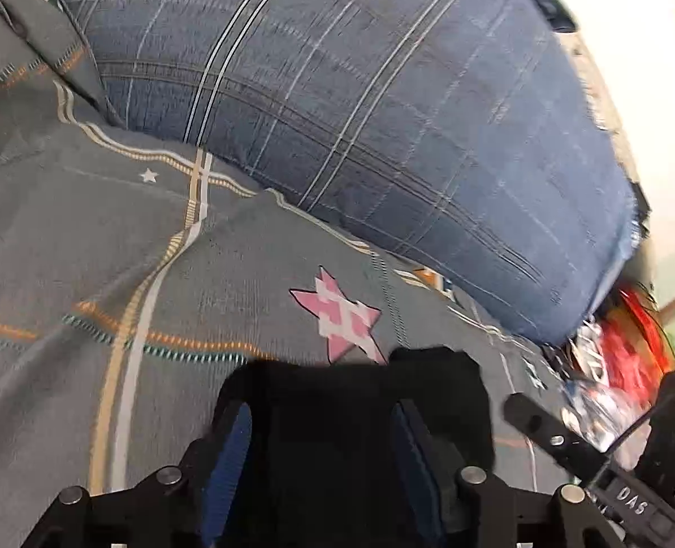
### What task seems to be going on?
Handling a black cloth item on a bed

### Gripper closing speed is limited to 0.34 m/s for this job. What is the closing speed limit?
The gripper closing speed limit is 0.34 m/s.

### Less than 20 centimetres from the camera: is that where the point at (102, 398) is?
Yes.

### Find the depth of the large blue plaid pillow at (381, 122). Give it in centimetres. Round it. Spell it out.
Thirty-six centimetres.

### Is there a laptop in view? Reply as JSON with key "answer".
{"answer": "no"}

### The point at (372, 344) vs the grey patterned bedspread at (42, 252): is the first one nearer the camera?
No.

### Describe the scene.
A gripper is close to a soft black item on a grey bedspread patterned with stripes and stars. A blue plaid pillow lies behind it. Red and clear plastic-looking items are piled off to the right.

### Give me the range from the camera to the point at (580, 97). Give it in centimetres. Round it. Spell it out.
Forty-two centimetres.

